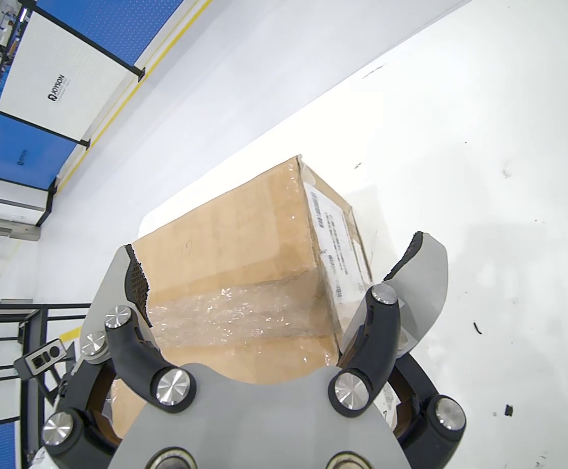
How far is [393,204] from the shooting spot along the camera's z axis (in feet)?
1.01

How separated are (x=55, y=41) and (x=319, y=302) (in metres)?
3.40

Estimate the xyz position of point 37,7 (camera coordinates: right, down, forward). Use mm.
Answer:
(-2142, -1973, 1658)

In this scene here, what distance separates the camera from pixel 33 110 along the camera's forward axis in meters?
2.44

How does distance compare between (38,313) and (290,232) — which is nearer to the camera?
(290,232)

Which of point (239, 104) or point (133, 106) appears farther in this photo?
point (133, 106)

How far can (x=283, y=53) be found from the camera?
136.9cm

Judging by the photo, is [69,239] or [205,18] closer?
[205,18]

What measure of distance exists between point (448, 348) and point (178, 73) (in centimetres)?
262.1

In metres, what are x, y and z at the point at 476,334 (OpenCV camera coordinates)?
(0.193, 0.101, 0.245)

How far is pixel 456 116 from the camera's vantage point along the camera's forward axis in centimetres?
28.4

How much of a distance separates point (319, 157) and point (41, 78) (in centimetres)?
352.6

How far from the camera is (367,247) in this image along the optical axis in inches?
12.45

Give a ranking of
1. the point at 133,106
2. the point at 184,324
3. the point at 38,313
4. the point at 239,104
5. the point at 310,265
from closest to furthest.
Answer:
the point at 310,265, the point at 184,324, the point at 38,313, the point at 239,104, the point at 133,106

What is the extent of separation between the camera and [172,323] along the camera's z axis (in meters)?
0.26

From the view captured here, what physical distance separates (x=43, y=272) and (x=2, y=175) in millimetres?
1586

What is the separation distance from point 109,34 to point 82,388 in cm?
323.5

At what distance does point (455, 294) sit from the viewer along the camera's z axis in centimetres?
26.1

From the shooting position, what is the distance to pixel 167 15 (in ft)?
6.74

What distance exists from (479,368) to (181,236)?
0.34 metres

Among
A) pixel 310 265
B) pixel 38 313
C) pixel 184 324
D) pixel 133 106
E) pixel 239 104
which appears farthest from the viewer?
pixel 133 106

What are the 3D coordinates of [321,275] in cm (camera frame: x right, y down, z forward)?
(2.4, 2.9, 17.3)

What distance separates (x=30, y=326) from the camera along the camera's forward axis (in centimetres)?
110.0
